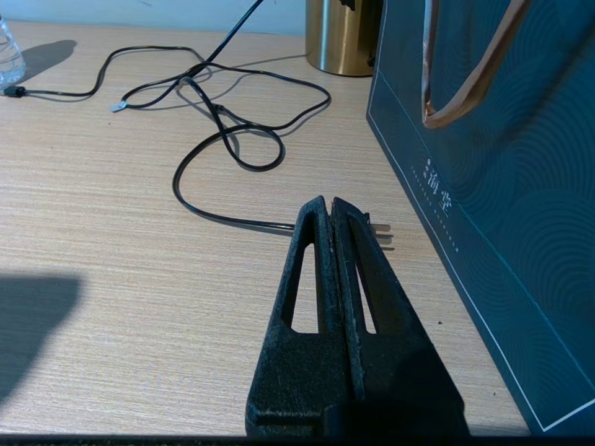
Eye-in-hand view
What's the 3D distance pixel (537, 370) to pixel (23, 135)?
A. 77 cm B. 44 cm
B. 44 cm
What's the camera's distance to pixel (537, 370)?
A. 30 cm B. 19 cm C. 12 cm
B. 19 cm
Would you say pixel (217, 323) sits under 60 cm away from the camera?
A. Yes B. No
A. Yes
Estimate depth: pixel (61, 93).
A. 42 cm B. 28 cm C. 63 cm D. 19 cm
A. 42 cm
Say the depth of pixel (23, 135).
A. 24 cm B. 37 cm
B. 37 cm
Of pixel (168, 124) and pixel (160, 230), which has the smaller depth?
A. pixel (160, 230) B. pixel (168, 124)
A. pixel (160, 230)
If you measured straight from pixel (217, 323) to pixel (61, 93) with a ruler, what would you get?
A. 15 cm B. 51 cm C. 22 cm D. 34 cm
D. 34 cm
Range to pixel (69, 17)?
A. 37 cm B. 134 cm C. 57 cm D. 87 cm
C. 57 cm
